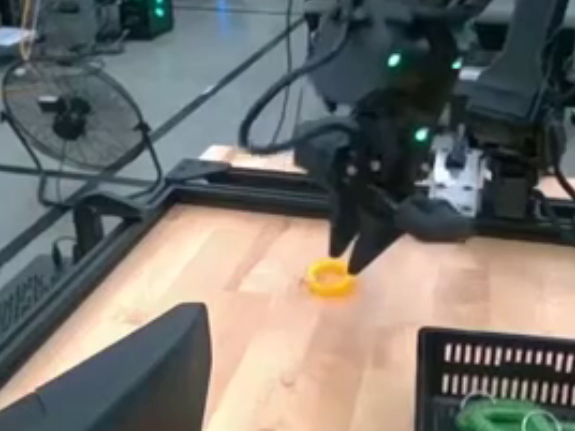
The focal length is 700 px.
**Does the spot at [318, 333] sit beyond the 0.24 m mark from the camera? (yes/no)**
yes

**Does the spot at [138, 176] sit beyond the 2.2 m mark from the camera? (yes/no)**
yes

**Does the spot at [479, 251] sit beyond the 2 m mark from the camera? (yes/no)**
no

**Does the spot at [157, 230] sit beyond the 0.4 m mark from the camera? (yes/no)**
yes

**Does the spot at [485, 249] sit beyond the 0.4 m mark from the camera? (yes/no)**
yes

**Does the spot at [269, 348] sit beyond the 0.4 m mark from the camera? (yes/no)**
yes

